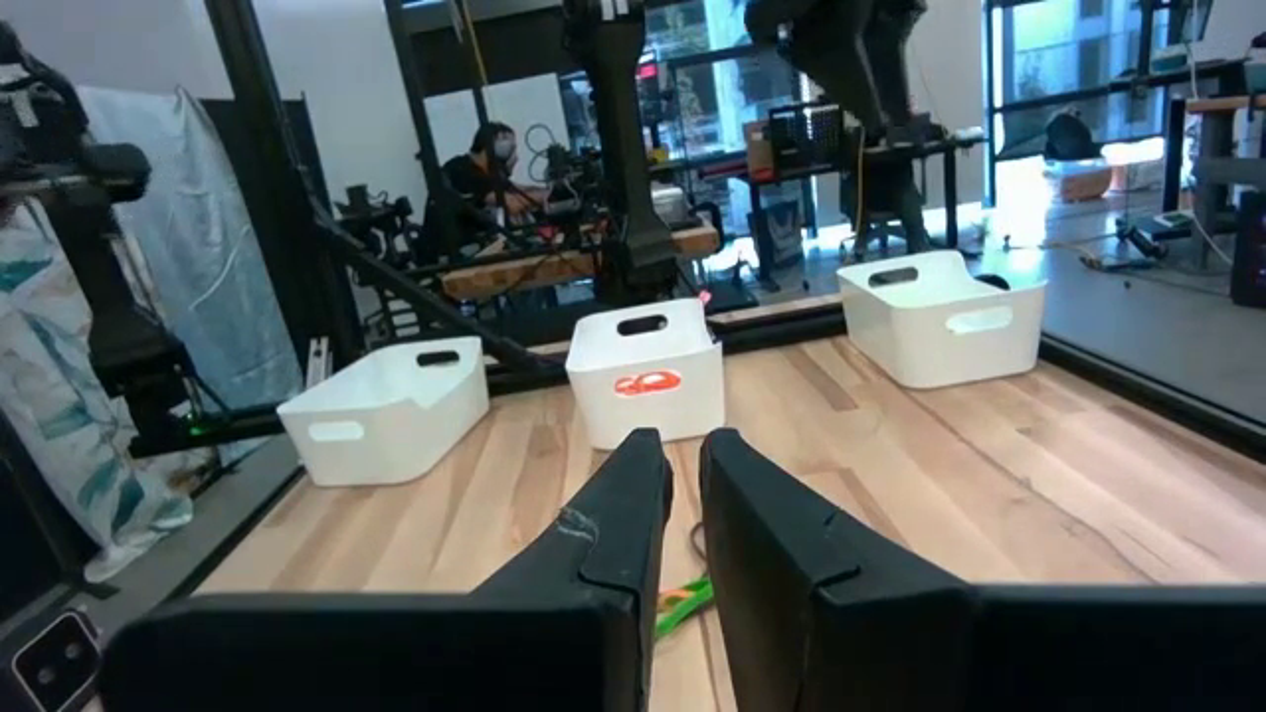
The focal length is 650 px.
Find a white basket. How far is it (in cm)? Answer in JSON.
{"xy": [380, 422], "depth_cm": 56.8}
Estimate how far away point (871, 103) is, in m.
0.43
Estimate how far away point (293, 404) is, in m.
0.60
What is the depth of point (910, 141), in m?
3.39
